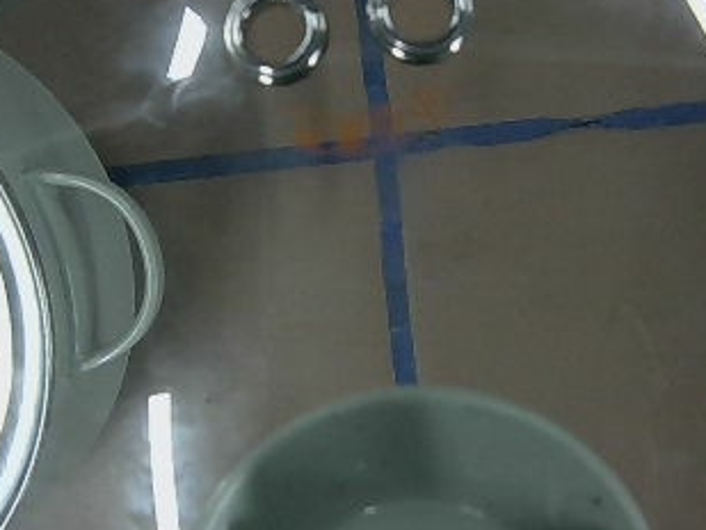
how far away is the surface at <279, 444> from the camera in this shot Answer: Its depth is about 16.1 centimetres.
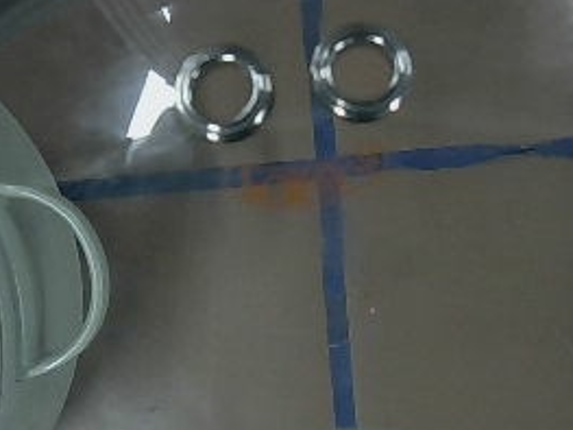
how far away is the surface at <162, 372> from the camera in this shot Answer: Its depth is about 48.7 centimetres.
